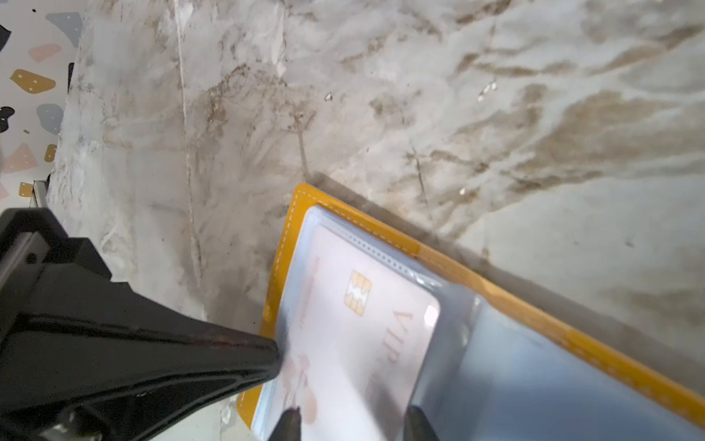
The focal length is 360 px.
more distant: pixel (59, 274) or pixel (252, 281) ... pixel (252, 281)
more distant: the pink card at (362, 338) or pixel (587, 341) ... the pink card at (362, 338)
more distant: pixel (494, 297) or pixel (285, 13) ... pixel (285, 13)
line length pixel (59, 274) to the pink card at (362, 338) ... 4 inches
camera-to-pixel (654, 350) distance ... 3 inches
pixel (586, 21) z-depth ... 3 inches
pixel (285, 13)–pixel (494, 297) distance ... 6 inches
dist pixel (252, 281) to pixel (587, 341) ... 5 inches
